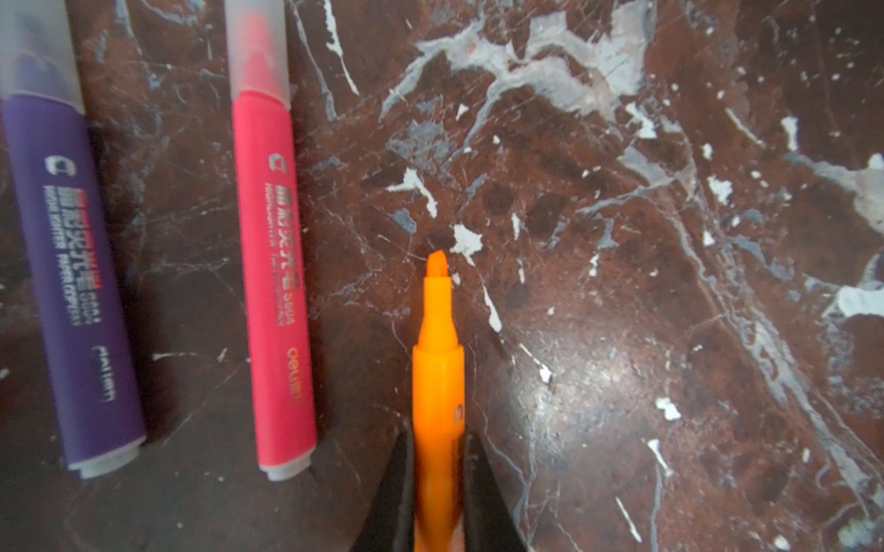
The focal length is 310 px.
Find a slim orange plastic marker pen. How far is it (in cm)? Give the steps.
Position in the image: (437, 376)
Endpoints: (413, 401), (463, 401)
Apparent span = 463 - 413 = 50 px
Actual span ≈ 1.4 cm
Distance from the camera = focal length * actual span / apparent span = 310 * 1.4 / 50 = 8.7 cm
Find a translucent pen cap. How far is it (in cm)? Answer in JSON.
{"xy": [256, 18], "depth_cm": 8.7}
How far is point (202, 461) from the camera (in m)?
0.098
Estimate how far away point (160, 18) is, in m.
0.096
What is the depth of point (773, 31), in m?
0.098
